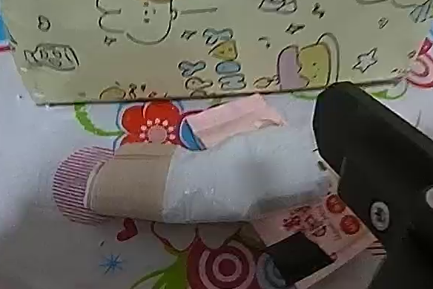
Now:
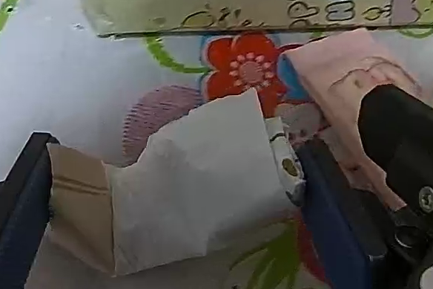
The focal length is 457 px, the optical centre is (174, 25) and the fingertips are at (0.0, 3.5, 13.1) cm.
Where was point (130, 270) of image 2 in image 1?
out of view
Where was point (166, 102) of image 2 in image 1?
[87, 159]
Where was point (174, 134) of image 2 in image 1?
[86, 188]
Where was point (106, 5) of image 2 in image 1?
[38, 82]
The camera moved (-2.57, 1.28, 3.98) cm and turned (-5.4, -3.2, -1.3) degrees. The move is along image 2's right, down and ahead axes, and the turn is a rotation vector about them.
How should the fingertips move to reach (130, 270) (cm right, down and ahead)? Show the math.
In image 1: out of view, so can't triangulate
Depth ≈ 11.1 cm
Right of the camera ≈ -1.2 cm
Down from the camera ≈ 6.6 cm
From the fingertips = (right, down, depth) - fingertips = (-1.2, 6.6, 11.1) - (0.0, 3.5, 13.1) = (-1.2, 3.1, -2.0) cm
If I closed now, would that point be between the fingertips? no
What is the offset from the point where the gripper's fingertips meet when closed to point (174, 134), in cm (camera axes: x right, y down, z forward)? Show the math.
In image 1: (86, 188)
Lens distortion: too large to triangulate
Depth ≈ 11.7 cm
Right of the camera = (x - centre x) · depth / focal length = (174 - 174) · 11.7 / 457 = 0.0 cm
Down from the camera = (y - centre y) · depth / focal length = (134 - 25) · 11.7 / 457 = 2.8 cm
From the fingertips = (right, down, depth) - fingertips = (0.0, 2.8, 11.7) - (0.0, 3.5, 13.1) = (0.0, -0.7, -1.4) cm
If I closed now, would that point be between the fingertips? yes
